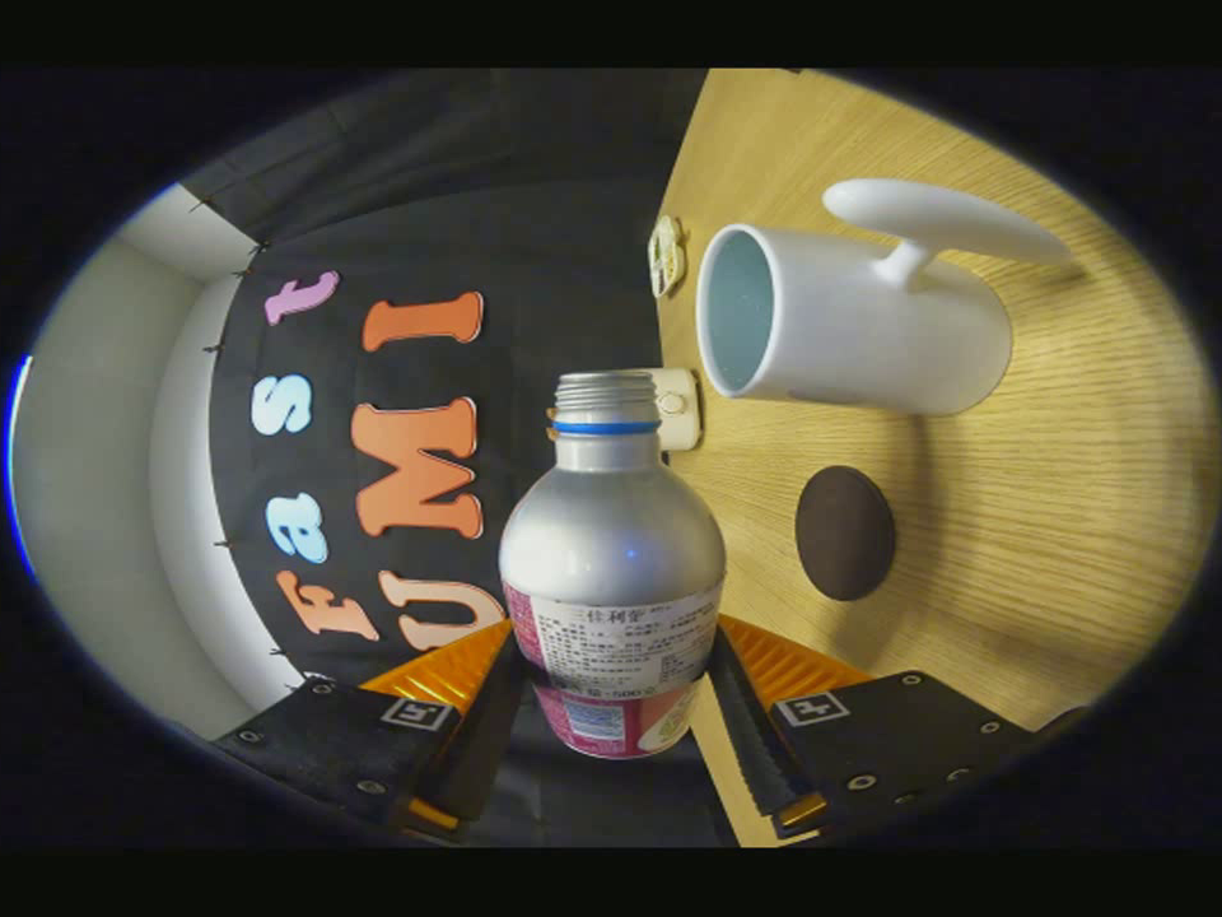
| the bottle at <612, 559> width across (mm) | 61 |
